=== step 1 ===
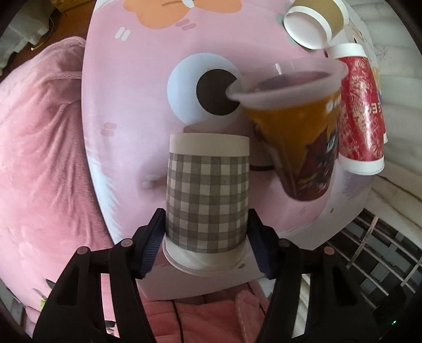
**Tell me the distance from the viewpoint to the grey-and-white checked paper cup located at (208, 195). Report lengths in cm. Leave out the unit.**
9.0

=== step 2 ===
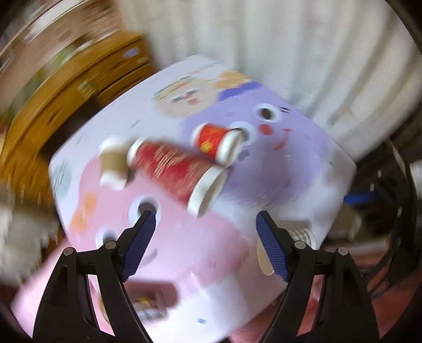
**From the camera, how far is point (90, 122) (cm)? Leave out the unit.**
39.3

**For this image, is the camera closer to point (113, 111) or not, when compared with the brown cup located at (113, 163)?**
No.

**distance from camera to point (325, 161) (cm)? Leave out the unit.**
31.1

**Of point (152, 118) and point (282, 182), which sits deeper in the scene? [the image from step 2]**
point (152, 118)

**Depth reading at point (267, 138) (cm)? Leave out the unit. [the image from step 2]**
33.9

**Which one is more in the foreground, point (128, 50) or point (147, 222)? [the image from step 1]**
point (128, 50)

